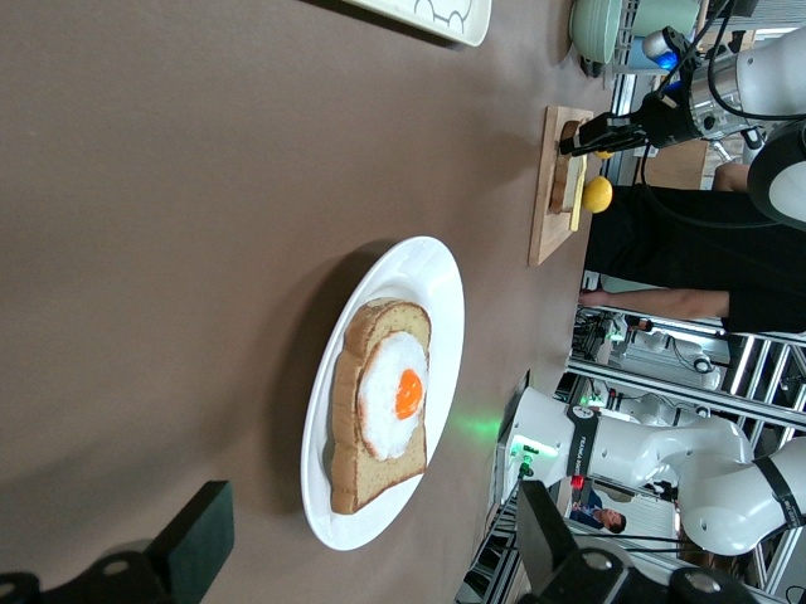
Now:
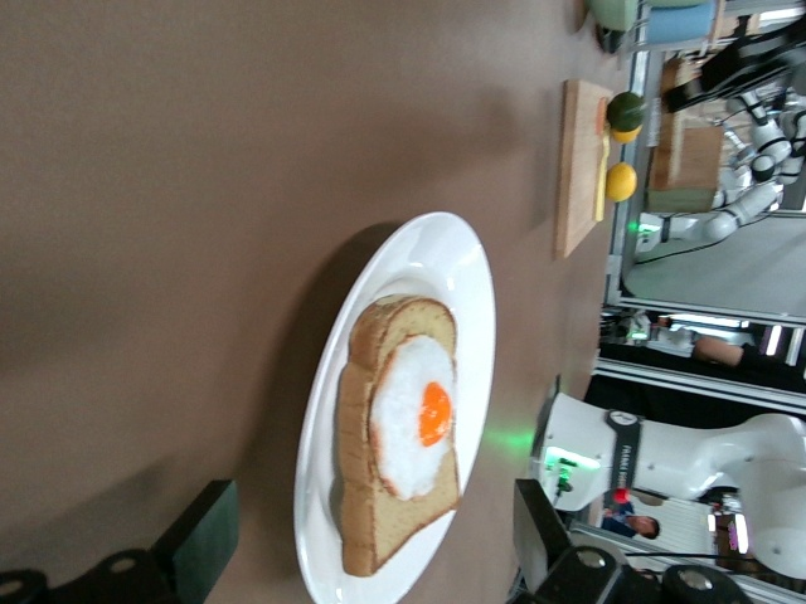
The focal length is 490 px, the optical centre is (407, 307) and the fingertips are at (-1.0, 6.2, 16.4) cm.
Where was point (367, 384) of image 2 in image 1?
[357, 368]
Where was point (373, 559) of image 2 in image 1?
[355, 501]
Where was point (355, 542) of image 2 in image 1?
[341, 488]
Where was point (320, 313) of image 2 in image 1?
[325, 310]
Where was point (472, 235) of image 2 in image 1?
[449, 255]
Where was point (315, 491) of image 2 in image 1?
[315, 447]
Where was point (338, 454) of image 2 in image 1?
[331, 421]
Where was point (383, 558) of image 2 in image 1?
[362, 502]
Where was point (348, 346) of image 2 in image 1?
[343, 338]
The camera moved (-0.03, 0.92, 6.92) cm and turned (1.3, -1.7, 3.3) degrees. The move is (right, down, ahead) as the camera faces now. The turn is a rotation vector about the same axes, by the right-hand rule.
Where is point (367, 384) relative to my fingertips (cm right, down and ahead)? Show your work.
In image 1: (357, 368)
Lens distortion: small
With the camera's turn undone = (357, 368) rotated by (-1.3, 1.7, -3.3) degrees = (375, 382)
Disparity in x = 375 - 367 = 8 px, too small to triangulate
Depth by eye: about 23.4 cm
Right of the camera = (x - centre x) * depth / focal length = (367 - 407) * 23.4 / 490 = -1.9 cm
Down from the camera = (y - centre y) * depth / focal length = (384 - 307) * 23.4 / 490 = 3.7 cm
From the fingertips = (right, down, depth) - fingertips = (-1.9, 3.7, 23.4) - (-1.0, 6.2, 16.4) = (-0.9, -2.5, 7.0) cm
Between the fingers? no
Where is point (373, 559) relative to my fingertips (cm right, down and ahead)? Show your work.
In image 1: (355, 501)
Lens distortion: small
With the camera's turn undone = (355, 501) rotated by (-1.3, 1.7, -3.3) degrees = (381, 516)
Disparity in y = 516 - 559 = -43 px
Pixels from centre = 516 - 307 = 209 px
Depth = (focal length * move down - pixels from centre * move ahead) / disparity = (490 * 0.92 - 209 * 6.92) / (-43) = (450.8 - 1446.28) / (-43) = -995.48 / (-43) = 23.2 cm
Right of the camera: about -1.6 cm
Down from the camera: about 12.1 cm
From the fingertips = (right, down, depth) - fingertips = (-1.6, 12.1, 23.2) - (-1.0, 6.2, 16.4) = (-0.6, 5.9, 6.8) cm
Between the fingers? no
